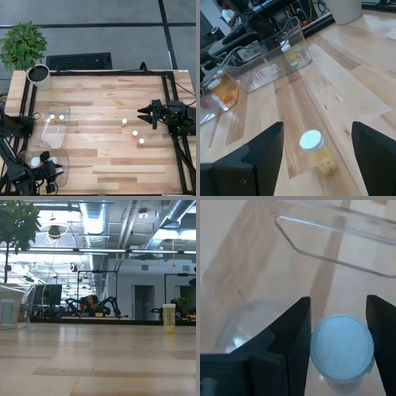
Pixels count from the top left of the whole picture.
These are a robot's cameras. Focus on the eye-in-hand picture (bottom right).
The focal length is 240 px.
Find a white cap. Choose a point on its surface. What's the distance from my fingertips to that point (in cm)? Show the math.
Where the fingertips would meet: pixel (338, 307), depth: about 11.0 cm
White cap: pixel (341, 346), depth: about 8.8 cm
Ahead = object depth - fingertip depth = 8.8 - 11.0 = -2.2 cm
Right of the fingertips: about -0.1 cm
Down from the fingertips: about 1.1 cm
Total distance = sqrt(ahead^2 + right^2 + down^2) = sqrt((-2.2)^2 + (-0.1)^2 + 1.1^2) = 2.5 cm
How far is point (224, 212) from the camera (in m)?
0.231
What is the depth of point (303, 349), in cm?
7.9
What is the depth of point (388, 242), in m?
0.222
